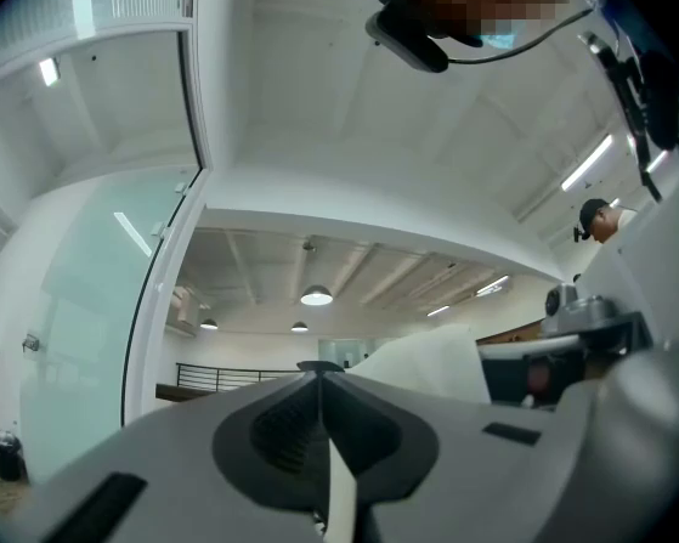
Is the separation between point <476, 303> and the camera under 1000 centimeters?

Yes.

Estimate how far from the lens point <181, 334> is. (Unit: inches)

187.7

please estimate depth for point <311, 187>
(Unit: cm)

156.0

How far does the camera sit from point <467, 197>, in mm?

2616

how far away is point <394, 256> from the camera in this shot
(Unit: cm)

498.4

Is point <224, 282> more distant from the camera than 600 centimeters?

No.

